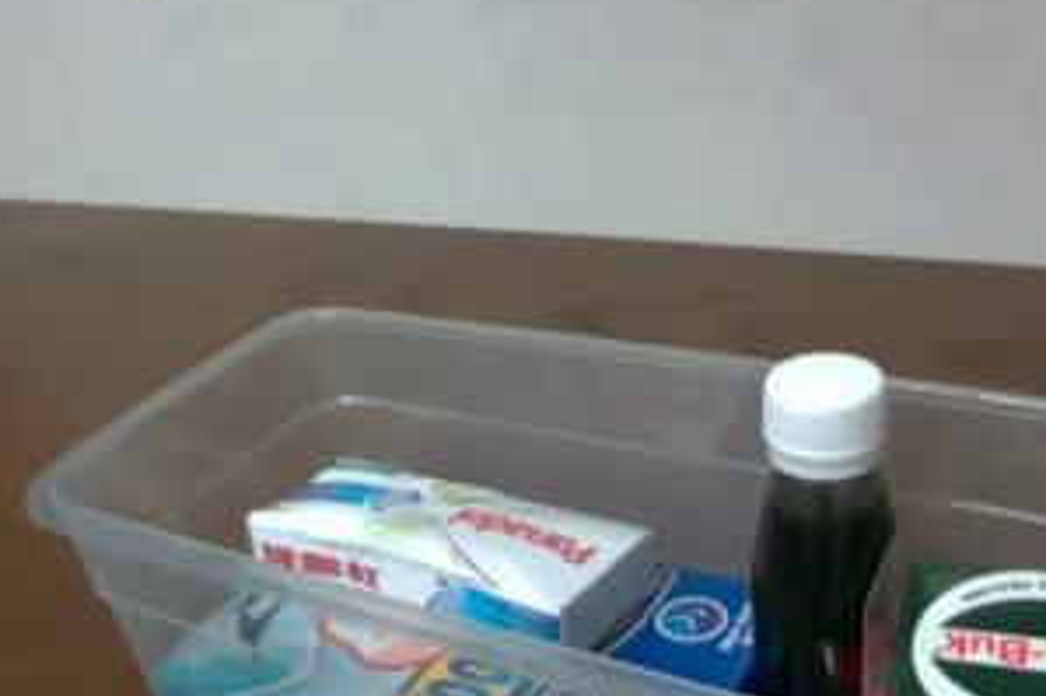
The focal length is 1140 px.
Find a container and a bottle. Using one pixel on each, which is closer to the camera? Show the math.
Container: pixel (585, 424), depth ≈ 36.2 cm
Bottle: pixel (827, 512), depth ≈ 27.8 cm
Comparison: 27.8 < 36.2
Answer: bottle
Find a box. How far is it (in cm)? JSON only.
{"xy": [533, 568], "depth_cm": 32.1}
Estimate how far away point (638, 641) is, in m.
0.328
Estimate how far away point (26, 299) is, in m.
0.730
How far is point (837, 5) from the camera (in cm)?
55.7
